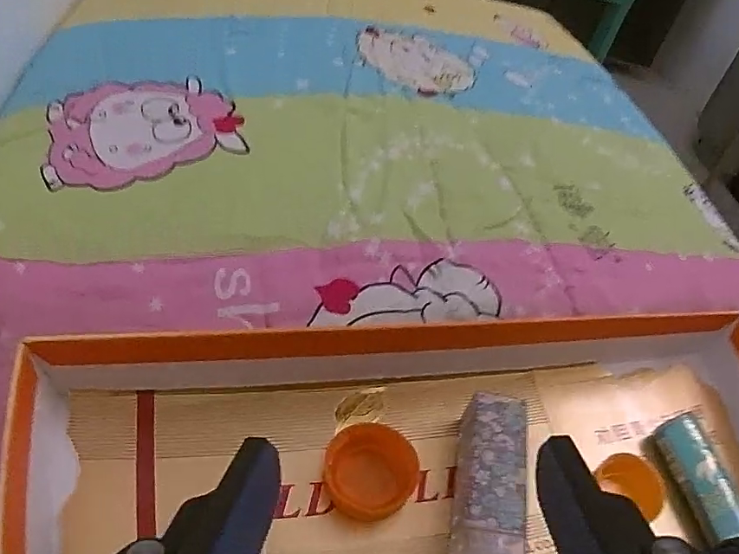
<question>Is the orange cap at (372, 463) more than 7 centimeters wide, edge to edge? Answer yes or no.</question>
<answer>no</answer>
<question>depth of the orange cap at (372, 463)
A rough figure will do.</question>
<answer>17 centimeters</answer>
